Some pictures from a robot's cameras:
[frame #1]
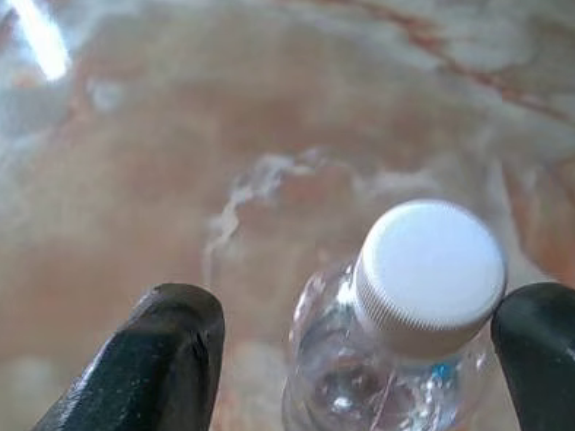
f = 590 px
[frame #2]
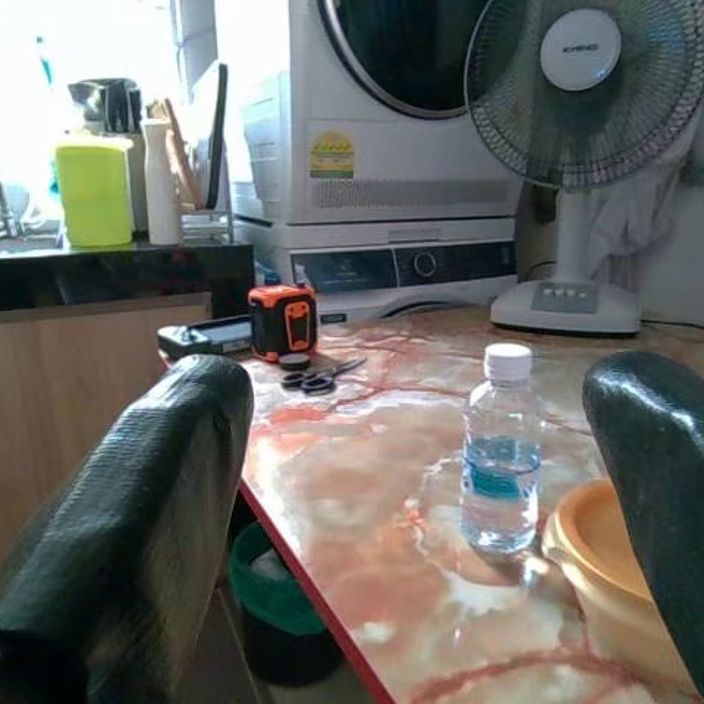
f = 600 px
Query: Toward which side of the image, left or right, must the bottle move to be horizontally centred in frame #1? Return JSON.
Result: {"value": "left"}
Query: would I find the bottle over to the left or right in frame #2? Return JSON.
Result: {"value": "right"}
